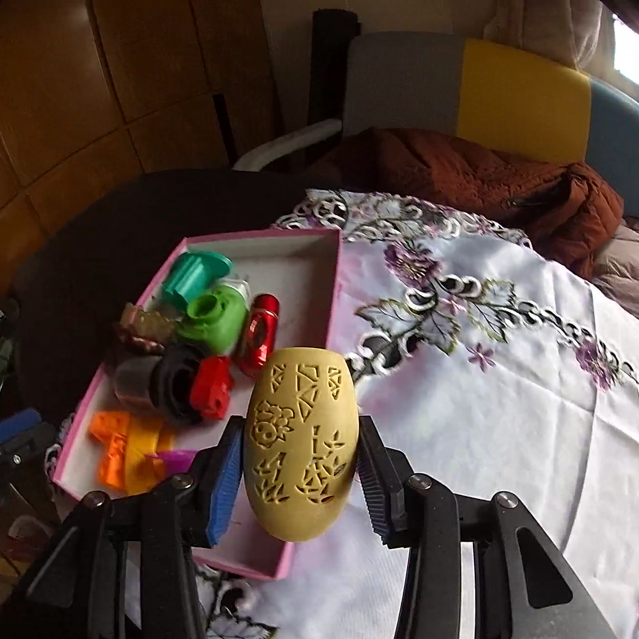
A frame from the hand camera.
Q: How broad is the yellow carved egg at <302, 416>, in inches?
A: Something like 1.6 in.
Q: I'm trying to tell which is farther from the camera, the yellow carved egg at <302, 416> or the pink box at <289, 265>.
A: My answer is the pink box.
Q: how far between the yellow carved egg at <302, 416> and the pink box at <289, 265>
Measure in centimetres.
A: About 23.0 cm, straight-line.
